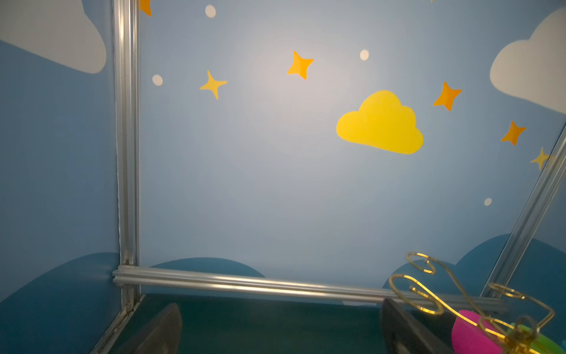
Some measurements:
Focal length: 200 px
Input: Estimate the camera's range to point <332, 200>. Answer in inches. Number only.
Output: 22.4
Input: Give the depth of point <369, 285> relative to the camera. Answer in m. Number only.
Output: 0.668
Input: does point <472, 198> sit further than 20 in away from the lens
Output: yes
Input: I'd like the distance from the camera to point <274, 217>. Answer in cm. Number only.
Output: 56.4
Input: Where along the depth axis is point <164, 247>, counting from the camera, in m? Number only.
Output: 0.551
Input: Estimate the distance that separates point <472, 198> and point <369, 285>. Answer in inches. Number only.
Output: 16.1
